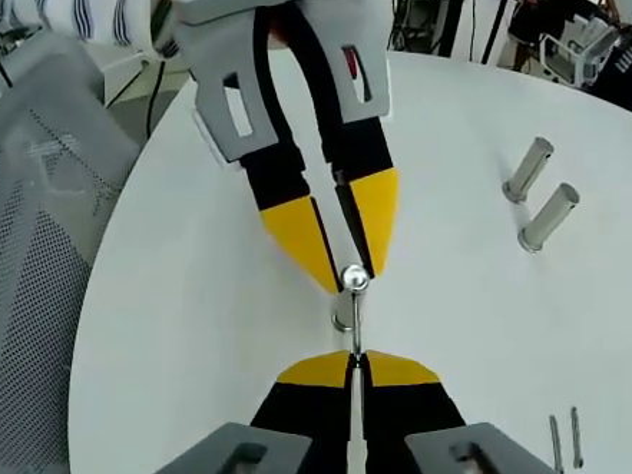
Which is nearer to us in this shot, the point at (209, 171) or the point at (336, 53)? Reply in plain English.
Should be the point at (336, 53).
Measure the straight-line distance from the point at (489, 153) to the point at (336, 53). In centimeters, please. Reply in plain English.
Somewhere around 24.4 cm.
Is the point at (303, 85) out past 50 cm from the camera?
No
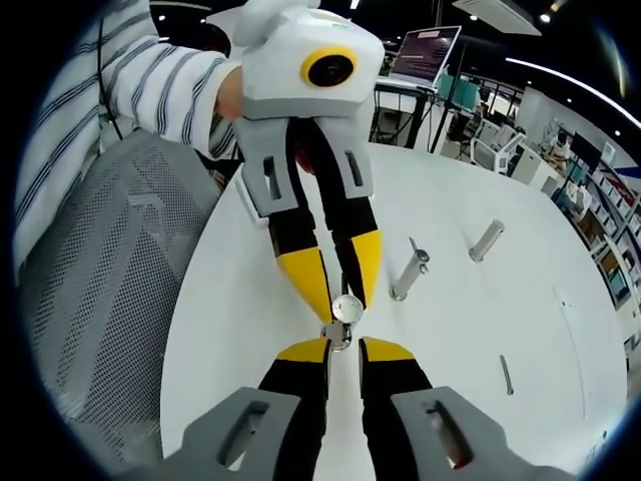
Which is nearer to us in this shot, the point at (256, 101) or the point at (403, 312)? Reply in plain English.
Should be the point at (256, 101).
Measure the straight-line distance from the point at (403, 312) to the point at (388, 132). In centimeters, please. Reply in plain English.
Somewhere around 253.2 cm.
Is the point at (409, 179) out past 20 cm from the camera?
Yes
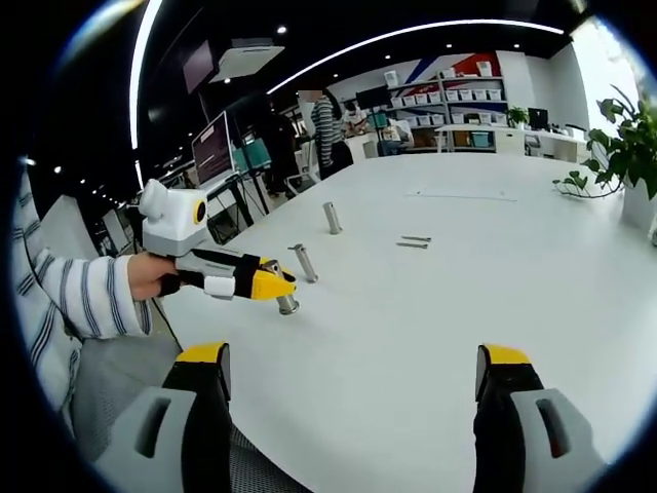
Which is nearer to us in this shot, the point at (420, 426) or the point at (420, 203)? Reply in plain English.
Should be the point at (420, 426).
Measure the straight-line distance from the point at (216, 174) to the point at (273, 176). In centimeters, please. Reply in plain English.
Somewhere around 159.4 cm.
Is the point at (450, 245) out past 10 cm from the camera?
Yes
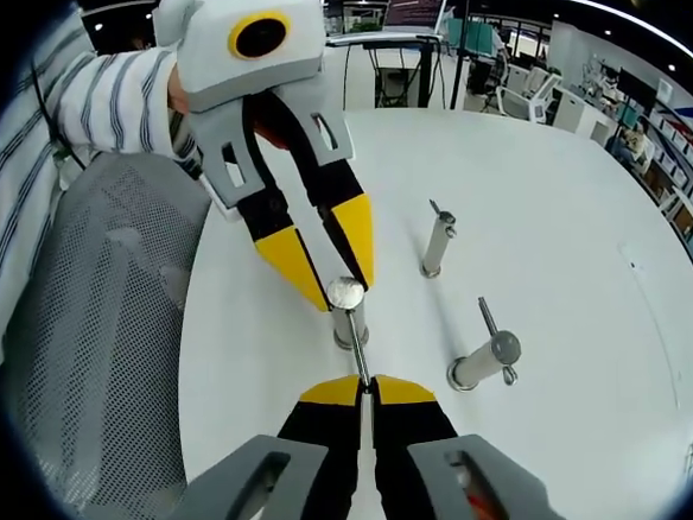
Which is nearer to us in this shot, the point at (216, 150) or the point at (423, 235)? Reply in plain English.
Should be the point at (216, 150).
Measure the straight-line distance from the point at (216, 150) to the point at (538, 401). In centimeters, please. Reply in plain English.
Somewhere around 27.6 cm.
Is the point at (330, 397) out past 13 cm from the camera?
No
